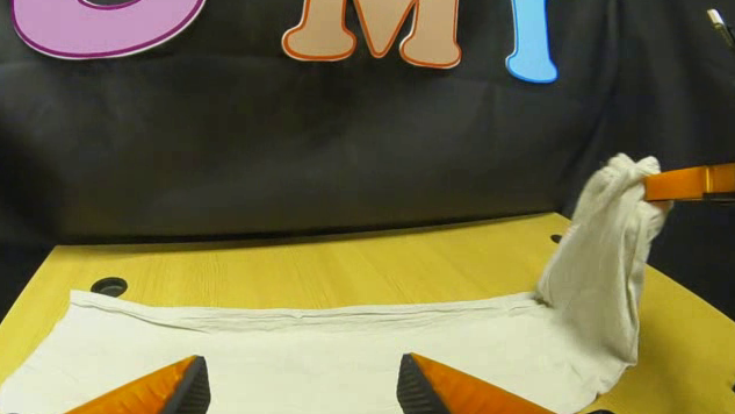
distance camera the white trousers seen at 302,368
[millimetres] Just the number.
341
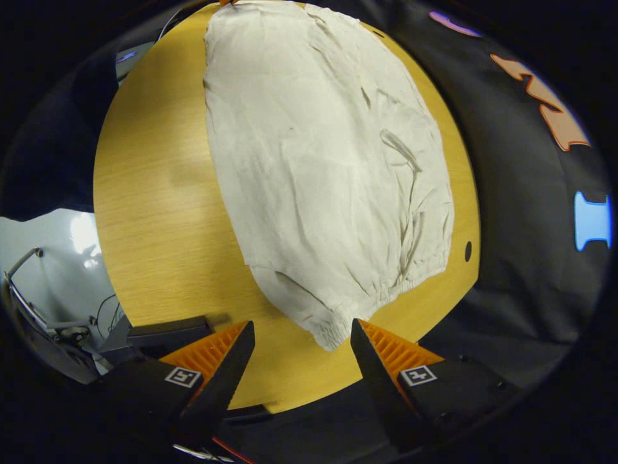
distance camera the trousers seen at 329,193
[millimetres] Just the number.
188
